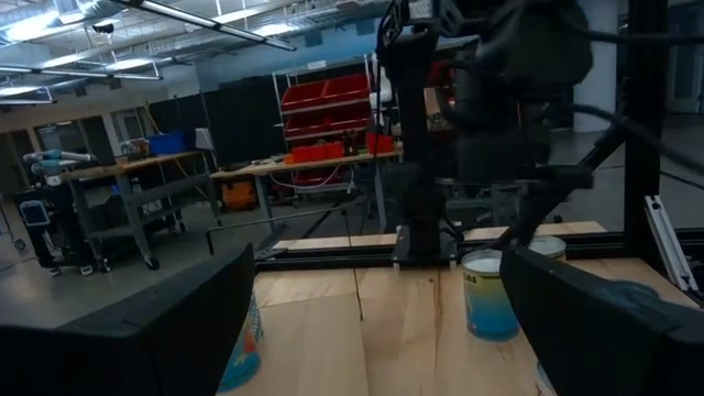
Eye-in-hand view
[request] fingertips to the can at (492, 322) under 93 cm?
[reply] yep
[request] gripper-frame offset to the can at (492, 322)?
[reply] right 16.4 cm, down 24.3 cm, forward 27.4 cm
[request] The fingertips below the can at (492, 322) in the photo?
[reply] nope
